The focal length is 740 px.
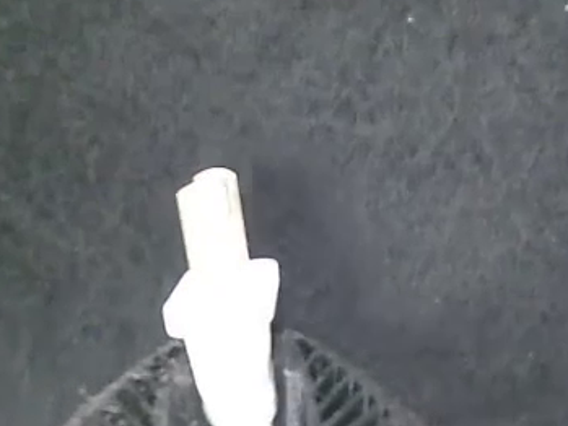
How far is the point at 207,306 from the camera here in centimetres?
11.5

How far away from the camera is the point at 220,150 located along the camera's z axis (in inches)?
4.79

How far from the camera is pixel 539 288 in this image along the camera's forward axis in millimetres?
127

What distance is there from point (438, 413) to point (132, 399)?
0.06m

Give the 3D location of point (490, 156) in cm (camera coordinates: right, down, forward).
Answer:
(3.4, -0.9, 12.3)

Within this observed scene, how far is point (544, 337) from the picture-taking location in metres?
0.13

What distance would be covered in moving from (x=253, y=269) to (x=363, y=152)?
0.03m

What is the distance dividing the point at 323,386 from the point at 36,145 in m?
0.06

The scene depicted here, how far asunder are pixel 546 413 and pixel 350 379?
4.4cm

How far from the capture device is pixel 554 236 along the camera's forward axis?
125 millimetres

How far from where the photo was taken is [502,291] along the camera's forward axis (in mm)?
127

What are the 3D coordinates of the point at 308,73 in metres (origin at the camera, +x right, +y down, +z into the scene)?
(0.004, -0.022, 0.120)

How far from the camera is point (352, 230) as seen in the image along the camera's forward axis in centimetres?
12.5

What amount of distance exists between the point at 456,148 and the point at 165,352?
58mm

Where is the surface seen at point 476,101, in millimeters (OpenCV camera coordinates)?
(31, -18, 121)

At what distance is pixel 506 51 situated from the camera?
0.12m

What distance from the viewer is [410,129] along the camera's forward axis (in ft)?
0.40

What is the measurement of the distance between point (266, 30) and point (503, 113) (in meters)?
0.04
